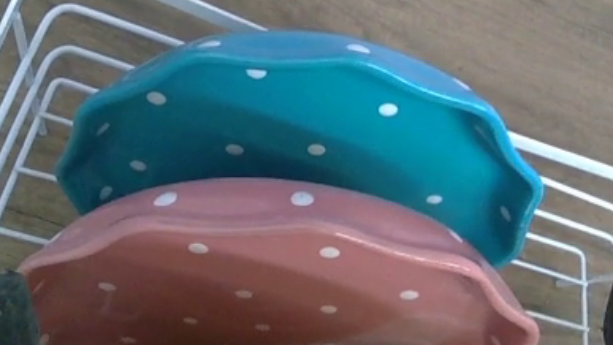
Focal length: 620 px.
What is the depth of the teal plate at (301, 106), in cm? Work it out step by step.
Actual size ≈ 16.1 cm
Opposite edges: (81, 107), (527, 164)
Apparent size = sqrt((527 - 81)^2 + (164 - 107)^2) = 450 px
Depth = focal length * actual size / apparent size = 620 * 16.1 / 450 = 22.2 cm
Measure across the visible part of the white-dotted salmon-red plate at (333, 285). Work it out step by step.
Actual size ≈ 16.0 cm
Opposite edges: (33, 255), (529, 316)
Apparent size = sqrt((529 - 33)^2 + (316 - 255)^2) = 500 px
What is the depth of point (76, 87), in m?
0.339
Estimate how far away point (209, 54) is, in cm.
19.5
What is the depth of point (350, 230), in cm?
17.3
